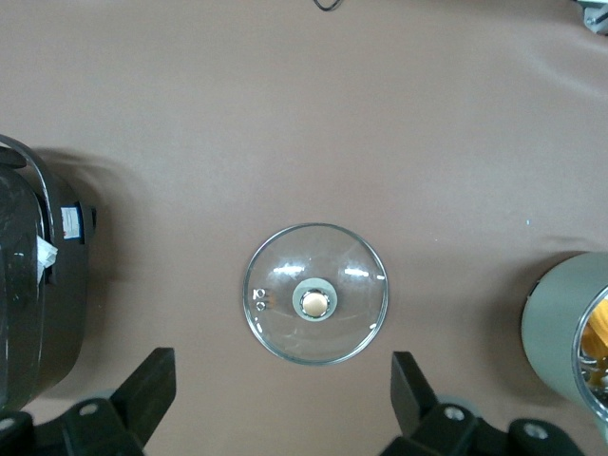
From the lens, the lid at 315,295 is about 56.0 cm away.
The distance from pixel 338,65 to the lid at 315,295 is 37.2 cm.
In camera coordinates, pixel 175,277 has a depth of 61.5 cm.
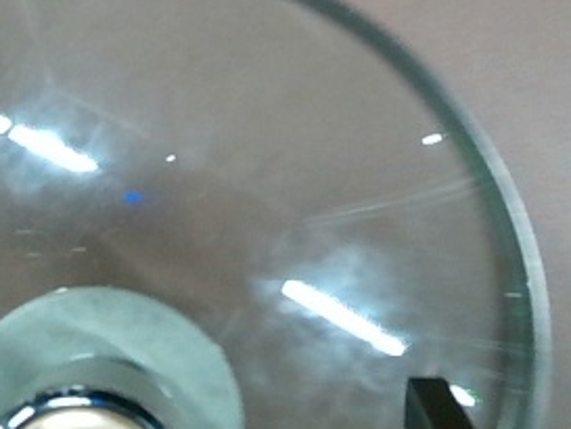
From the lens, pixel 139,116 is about 22.0 cm away.
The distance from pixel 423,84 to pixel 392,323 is 6.9 cm.
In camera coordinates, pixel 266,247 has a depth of 23.3 cm.
